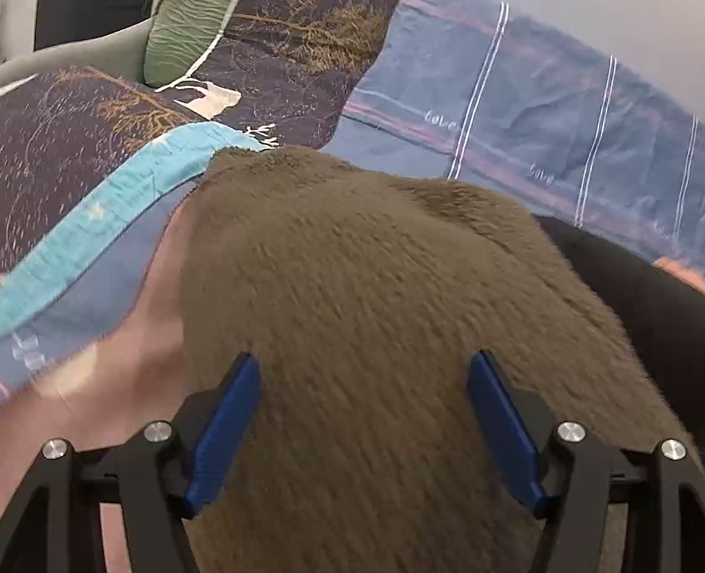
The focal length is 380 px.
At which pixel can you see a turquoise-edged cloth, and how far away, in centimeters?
(69,262), 25.2 centimeters

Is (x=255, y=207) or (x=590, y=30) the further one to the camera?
(x=590, y=30)

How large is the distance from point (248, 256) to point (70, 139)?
0.34 metres

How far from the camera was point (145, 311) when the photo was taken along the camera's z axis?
26.3 centimetres

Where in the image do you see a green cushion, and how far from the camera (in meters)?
[188,26], 0.778 meters

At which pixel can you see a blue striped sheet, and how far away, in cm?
(547, 114), 69.5 cm

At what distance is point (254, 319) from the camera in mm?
150

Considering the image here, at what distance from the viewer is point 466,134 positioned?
0.70 metres

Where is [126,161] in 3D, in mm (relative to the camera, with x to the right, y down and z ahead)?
(-238, -126, 333)

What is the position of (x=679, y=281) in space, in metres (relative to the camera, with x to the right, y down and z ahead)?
(0.233, 0.002, 0.198)

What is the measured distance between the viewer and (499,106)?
0.70m

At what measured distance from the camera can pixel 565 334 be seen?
13.0cm

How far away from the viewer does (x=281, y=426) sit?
0.397 ft

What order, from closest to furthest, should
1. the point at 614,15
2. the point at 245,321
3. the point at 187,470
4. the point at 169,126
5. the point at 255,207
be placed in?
1. the point at 187,470
2. the point at 245,321
3. the point at 255,207
4. the point at 169,126
5. the point at 614,15

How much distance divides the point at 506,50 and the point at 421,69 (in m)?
0.21

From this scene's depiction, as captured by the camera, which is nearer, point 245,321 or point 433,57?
point 245,321

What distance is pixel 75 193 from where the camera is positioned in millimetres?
290

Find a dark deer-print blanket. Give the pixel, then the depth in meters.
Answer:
(69, 131), 0.326 meters

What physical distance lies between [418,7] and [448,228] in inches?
30.77

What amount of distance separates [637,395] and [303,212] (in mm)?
171

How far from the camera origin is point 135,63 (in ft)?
2.70
